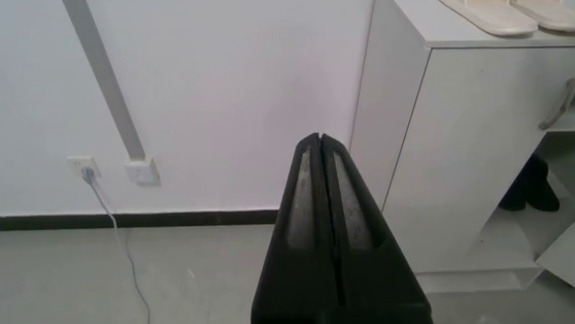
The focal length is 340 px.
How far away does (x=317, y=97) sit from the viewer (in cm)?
72.3

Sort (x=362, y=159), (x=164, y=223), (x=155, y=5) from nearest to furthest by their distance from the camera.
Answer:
(x=155, y=5)
(x=362, y=159)
(x=164, y=223)

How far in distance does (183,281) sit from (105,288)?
7.76 inches

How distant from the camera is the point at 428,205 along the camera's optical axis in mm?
605

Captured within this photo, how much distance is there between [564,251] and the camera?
2.378 ft

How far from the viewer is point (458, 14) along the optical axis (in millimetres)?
447

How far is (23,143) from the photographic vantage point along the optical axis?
762 millimetres

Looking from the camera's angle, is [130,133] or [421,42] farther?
[130,133]

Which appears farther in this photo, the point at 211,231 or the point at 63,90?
the point at 211,231

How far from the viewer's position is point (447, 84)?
42.6cm

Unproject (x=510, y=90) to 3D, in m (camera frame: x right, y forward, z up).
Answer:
(0.299, 0.442, 0.096)

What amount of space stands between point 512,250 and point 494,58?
0.629 meters

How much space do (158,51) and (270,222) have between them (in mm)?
538

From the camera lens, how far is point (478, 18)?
412 millimetres

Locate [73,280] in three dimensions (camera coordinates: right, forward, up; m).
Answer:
(-0.558, 0.873, -0.308)

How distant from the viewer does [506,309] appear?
877 mm

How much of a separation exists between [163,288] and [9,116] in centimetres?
52.5

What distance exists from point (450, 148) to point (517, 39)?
170 millimetres

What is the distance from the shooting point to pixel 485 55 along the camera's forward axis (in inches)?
15.87

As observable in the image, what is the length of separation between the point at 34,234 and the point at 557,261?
4.421 feet

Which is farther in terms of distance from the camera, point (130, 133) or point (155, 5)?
point (130, 133)

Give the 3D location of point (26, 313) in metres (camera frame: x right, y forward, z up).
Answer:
(-0.640, 0.821, -0.370)

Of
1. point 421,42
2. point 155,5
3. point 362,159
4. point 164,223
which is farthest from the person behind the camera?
point 164,223
